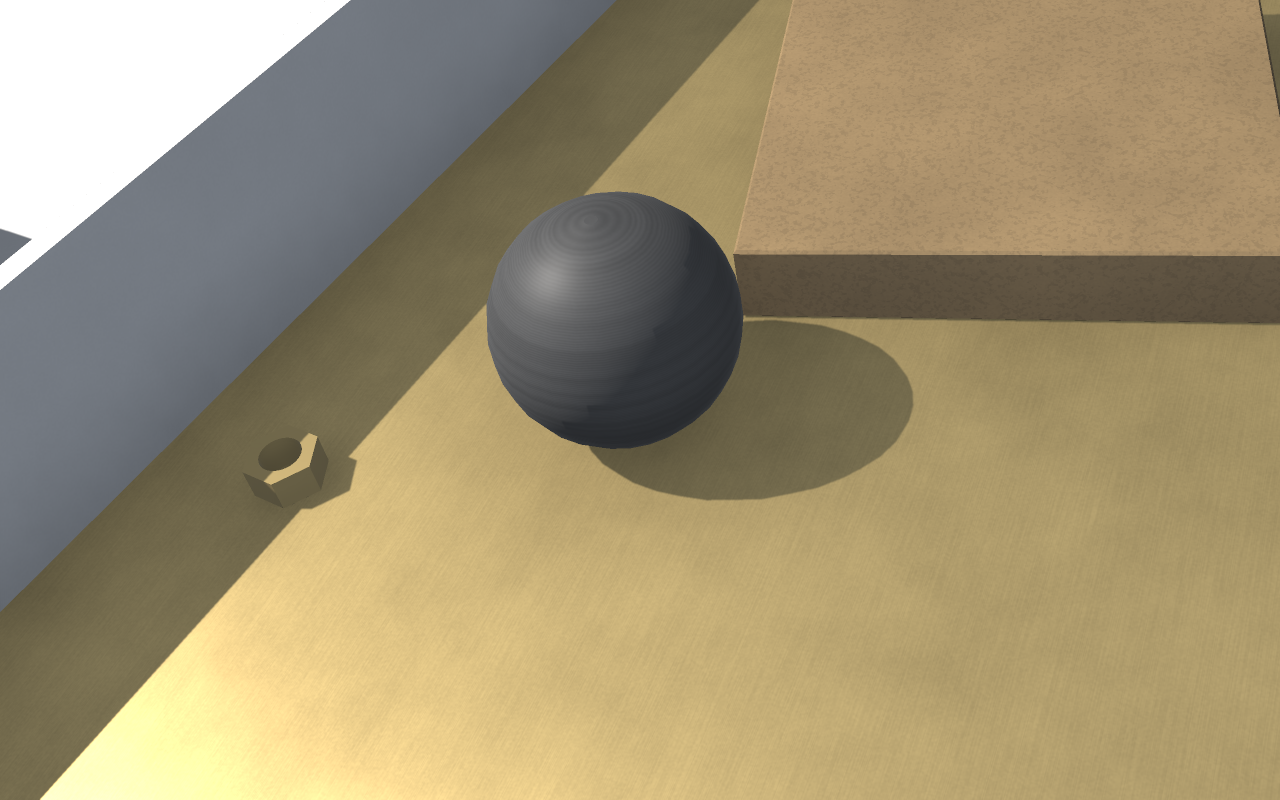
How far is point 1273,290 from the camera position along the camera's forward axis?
366 mm

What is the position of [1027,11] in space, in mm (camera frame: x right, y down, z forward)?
(125, -125, 454)

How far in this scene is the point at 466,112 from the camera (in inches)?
19.27

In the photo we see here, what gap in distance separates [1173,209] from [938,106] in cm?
8.1

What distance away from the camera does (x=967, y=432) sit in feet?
1.20

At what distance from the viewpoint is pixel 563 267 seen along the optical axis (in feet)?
1.11

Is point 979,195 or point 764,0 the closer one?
point 979,195

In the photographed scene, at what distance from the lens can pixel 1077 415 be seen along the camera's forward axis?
1.193 ft

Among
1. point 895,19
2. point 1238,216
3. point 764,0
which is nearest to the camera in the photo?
point 1238,216

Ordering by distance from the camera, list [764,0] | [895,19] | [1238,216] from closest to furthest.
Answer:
[1238,216] → [895,19] → [764,0]

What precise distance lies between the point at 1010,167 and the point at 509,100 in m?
0.19

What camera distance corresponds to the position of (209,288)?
0.41 meters

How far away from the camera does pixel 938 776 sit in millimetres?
299

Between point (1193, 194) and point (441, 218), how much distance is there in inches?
9.16

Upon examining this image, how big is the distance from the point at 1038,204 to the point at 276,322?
0.752ft

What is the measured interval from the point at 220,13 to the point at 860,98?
0.975ft

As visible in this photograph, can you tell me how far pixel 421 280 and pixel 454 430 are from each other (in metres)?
0.07

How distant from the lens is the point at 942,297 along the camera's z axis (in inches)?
15.36

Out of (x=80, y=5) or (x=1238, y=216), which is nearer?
(x=1238, y=216)

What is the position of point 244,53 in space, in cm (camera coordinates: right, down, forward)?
(-15.8, -13.8, 56.3)

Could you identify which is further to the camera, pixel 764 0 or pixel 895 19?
pixel 764 0

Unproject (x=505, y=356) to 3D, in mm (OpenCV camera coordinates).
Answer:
(-33, -11, 351)

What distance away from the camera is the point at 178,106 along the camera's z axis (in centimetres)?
54.2
